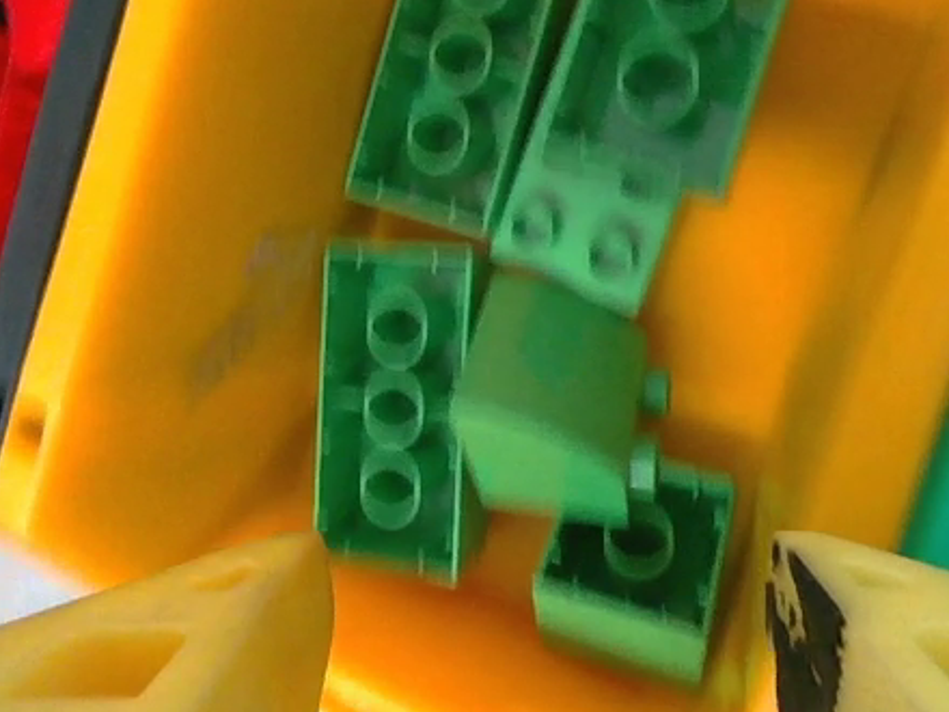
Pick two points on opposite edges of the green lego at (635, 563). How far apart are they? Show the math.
Physical size ≈ 3.1 cm
Opposite edges: (551, 544), (719, 582)
Size in the image = √((719 - 551)² + (582 - 544)²) = 172 px
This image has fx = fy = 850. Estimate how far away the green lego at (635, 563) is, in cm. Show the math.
Depth = focal length × physical size / size in the image = 850 × 3.1 / 172 = 15.3 cm
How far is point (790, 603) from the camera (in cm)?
8.4
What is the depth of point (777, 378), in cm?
16.9
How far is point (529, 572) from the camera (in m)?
0.180
